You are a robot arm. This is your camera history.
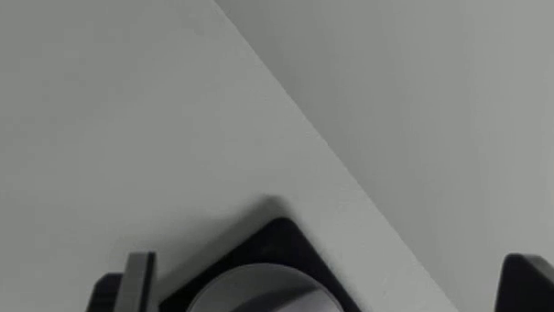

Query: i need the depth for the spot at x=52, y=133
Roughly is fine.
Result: 0.29 m
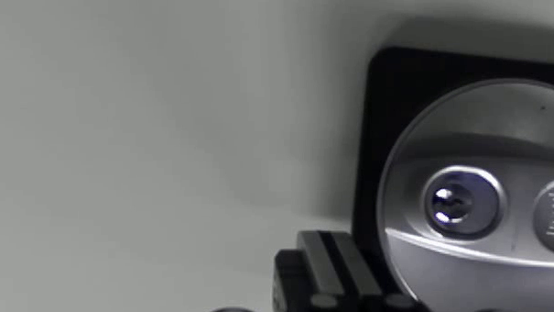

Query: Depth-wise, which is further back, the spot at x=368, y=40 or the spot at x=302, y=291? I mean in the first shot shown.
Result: the spot at x=368, y=40
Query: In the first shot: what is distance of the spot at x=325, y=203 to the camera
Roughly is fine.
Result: 0.30 m
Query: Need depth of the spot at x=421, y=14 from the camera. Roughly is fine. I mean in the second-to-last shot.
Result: 0.37 m
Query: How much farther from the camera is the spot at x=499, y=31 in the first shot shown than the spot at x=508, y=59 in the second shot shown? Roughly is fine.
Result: 0.17 m
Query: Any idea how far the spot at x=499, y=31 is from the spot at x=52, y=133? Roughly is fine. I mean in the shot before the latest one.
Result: 0.25 m
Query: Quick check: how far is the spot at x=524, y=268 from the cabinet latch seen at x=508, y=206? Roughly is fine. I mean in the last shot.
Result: 0.02 m
